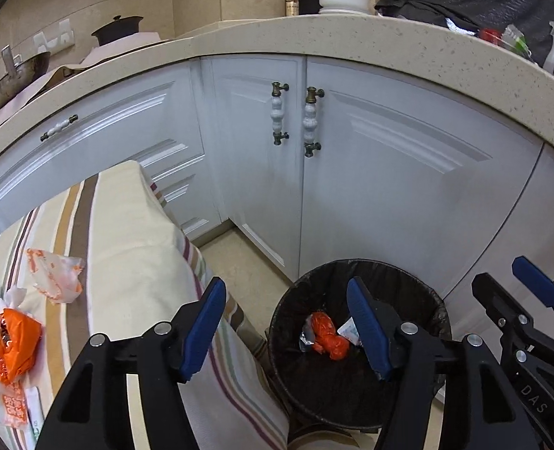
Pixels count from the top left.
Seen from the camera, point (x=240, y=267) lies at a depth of thirty-five inches.
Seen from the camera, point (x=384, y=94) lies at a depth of nine inches.
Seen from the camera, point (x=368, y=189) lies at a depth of thirteen inches.
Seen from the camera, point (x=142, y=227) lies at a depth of eight inches.
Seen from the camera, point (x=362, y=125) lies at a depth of eleven inches.
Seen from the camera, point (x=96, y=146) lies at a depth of eighteen inches.
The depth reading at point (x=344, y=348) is fourteen inches.
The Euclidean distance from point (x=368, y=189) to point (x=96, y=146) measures twenty-five inches.
